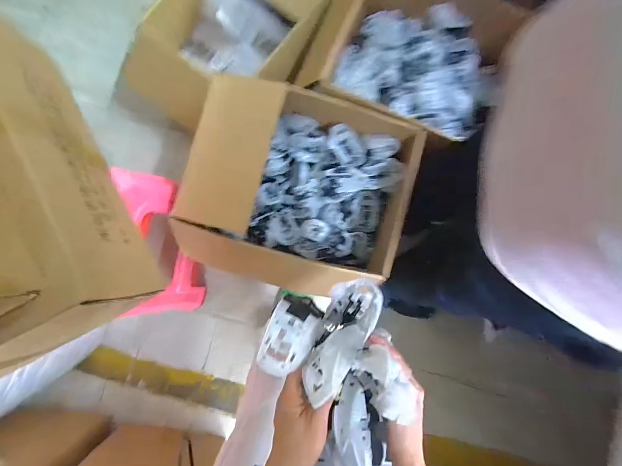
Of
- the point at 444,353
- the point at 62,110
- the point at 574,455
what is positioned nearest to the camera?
the point at 62,110

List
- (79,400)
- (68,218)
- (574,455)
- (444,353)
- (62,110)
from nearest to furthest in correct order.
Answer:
(68,218) → (62,110) → (574,455) → (79,400) → (444,353)

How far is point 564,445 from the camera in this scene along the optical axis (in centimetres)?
85.0

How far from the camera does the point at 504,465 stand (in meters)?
0.98

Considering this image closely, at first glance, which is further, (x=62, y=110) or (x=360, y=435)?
(x=62, y=110)

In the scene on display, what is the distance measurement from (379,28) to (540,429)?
1.22m

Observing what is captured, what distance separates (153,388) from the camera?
1.03 metres

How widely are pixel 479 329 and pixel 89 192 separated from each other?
3.703 feet

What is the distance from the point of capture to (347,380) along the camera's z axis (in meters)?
0.35

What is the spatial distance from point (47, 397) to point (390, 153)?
1.16 meters

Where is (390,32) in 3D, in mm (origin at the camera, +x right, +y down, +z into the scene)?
(215, -542, 839)

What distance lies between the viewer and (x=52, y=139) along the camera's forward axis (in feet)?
1.37

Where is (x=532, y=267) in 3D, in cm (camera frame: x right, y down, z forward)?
(21.6, 3.4, 30.3)

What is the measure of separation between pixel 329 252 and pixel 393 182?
26.1 centimetres

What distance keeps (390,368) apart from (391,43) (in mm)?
868

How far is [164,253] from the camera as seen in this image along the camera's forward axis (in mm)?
1041

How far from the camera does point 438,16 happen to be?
81.4cm

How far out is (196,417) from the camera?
102.1 cm

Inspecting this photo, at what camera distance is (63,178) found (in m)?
0.40

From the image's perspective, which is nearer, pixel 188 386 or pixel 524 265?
pixel 524 265

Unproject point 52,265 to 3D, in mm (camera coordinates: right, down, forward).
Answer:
(-293, 37, 351)

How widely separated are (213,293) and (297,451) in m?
0.80

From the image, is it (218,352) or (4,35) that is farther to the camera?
(218,352)
